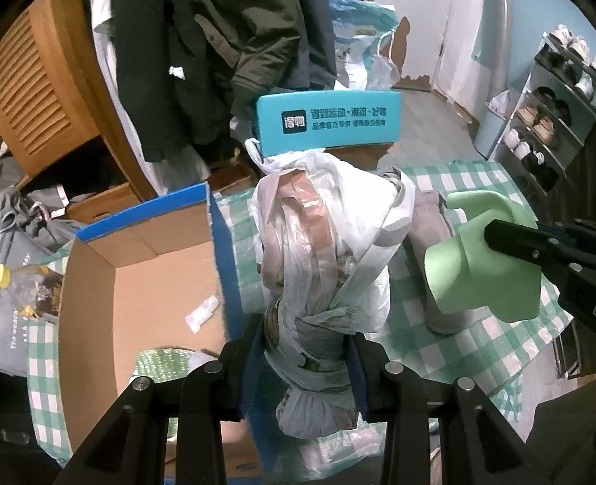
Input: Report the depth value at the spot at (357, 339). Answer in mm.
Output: roughly 92 millimetres
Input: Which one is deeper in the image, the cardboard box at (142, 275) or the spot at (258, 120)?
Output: the spot at (258, 120)
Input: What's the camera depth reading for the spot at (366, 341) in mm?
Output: roughly 91 millimetres
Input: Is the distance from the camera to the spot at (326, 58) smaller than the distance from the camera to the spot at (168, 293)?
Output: no
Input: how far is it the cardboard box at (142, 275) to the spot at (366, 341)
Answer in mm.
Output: roughly 360 millimetres
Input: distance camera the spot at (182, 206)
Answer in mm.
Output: roughly 276 millimetres
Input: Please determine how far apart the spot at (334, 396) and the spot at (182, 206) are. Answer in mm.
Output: roughly 264 millimetres
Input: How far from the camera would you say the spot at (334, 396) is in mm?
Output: roughly 103 millimetres
